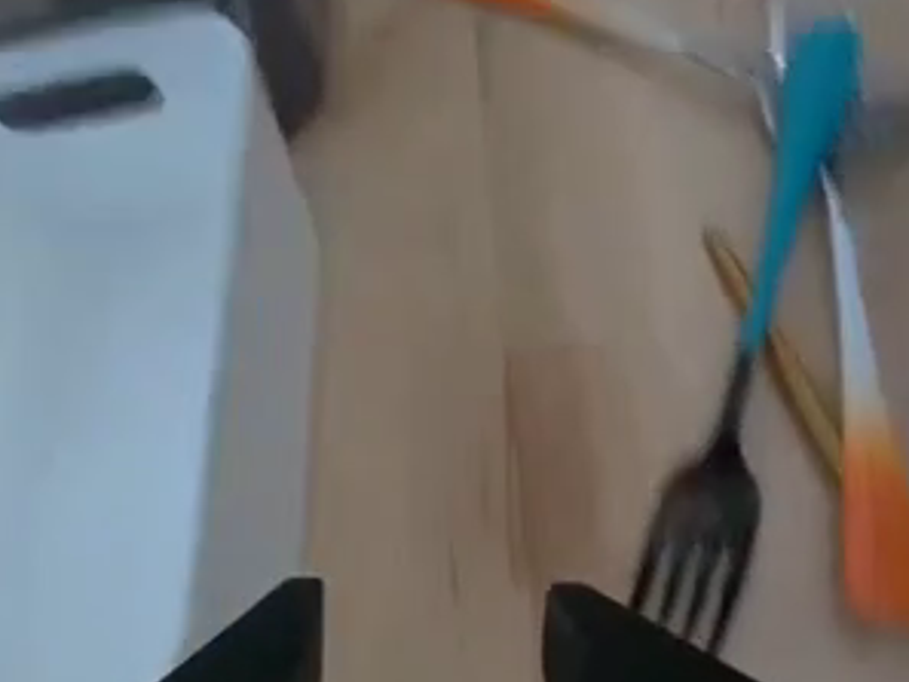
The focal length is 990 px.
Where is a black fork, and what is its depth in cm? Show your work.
Location: (705, 521)
Edge pixels: (667, 481), (760, 512)
Size in the image = √((760 - 667)² + (512 - 481)²) = 98 px
Actual size ≈ 2.4 cm
Depth = focal length × actual size / size in the image = 990 × 2.4 / 98 = 24.2 cm
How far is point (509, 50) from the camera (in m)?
0.340
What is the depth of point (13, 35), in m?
0.291
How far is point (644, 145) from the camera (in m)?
0.310
